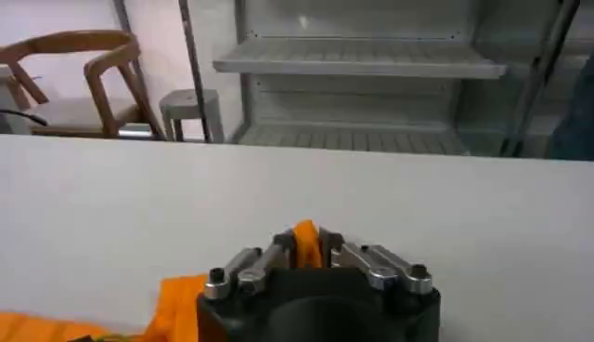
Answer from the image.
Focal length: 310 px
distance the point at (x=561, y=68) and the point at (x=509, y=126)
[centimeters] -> 18.6 cm
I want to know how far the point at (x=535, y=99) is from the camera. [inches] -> 33.1 in
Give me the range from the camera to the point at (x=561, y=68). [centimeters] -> 80.7 cm
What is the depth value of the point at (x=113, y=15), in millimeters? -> 1468 mm
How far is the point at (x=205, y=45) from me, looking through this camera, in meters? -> 0.971 m
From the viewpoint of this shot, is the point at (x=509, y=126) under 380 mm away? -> no
